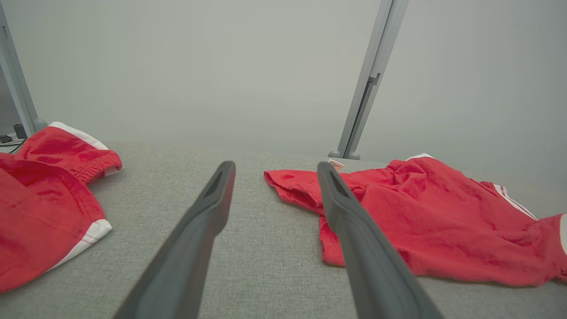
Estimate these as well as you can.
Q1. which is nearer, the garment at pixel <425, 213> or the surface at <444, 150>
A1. The garment at pixel <425, 213>.

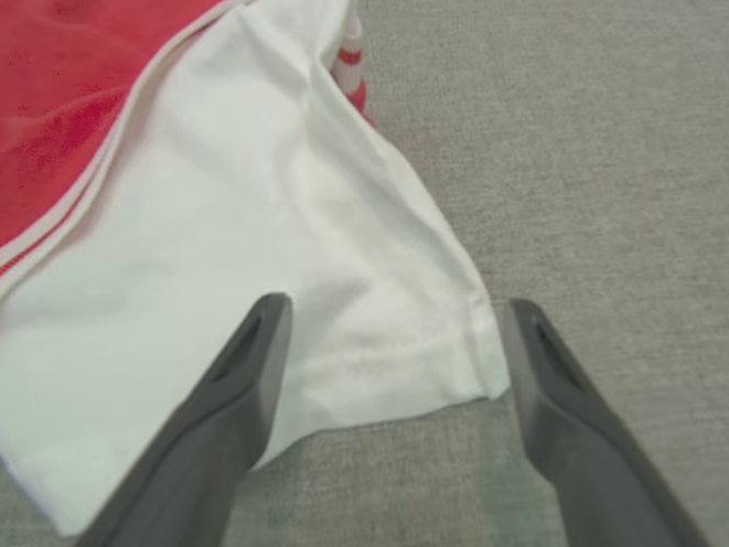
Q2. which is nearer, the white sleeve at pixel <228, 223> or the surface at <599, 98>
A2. The white sleeve at pixel <228, 223>.

